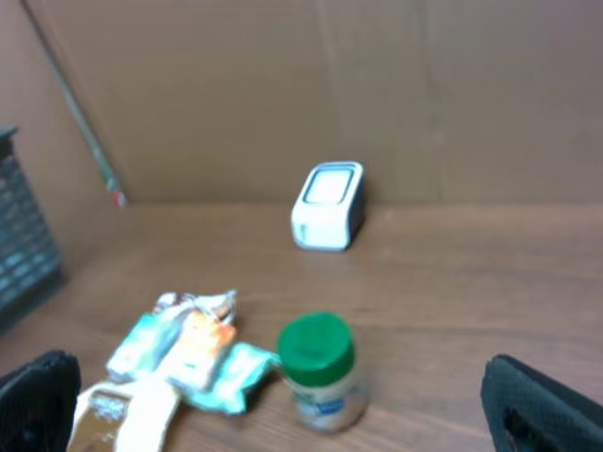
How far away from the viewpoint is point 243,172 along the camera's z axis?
82.6 centimetres

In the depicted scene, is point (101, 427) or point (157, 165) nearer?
point (101, 427)

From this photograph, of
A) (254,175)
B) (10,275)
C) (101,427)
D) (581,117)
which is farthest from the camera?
(254,175)

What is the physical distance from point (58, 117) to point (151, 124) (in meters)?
0.326

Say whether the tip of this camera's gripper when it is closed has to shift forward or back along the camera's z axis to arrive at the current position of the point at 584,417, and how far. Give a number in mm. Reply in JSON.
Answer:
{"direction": "back", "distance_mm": 28}

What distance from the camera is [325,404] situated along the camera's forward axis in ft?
1.111

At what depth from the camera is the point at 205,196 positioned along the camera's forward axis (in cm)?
92.3

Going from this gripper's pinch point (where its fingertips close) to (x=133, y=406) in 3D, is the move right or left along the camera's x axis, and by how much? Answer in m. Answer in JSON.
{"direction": "left", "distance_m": 0.162}

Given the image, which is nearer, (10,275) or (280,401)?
(280,401)

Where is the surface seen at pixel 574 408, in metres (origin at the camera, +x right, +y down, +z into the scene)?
(0.046, 0.031, 0.069)

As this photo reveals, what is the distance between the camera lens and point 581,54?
0.472 metres

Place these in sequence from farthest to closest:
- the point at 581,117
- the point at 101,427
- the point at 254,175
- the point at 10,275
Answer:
the point at 254,175 > the point at 10,275 > the point at 581,117 > the point at 101,427

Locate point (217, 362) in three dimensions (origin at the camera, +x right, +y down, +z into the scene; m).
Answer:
(-0.085, 0.139, 0.413)

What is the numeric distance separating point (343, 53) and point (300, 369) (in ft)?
1.520

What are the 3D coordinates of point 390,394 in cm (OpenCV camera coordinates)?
(8.2, 15.6, 37.8)

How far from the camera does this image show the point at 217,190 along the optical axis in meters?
0.891

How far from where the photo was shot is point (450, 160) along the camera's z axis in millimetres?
610

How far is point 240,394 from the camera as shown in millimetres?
375

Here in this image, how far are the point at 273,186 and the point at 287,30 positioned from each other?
0.291 meters

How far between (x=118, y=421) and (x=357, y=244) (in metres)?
0.378

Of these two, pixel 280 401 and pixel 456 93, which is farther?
pixel 456 93

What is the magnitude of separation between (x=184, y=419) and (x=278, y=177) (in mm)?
484

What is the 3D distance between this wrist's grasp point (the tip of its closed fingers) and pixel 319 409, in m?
0.275

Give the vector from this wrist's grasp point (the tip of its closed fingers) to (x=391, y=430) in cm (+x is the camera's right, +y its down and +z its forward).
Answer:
(8.0, 14.0, 25.5)

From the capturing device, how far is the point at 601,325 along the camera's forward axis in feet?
1.272

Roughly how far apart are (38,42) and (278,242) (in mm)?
793

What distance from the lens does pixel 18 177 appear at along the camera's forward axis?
0.625 m
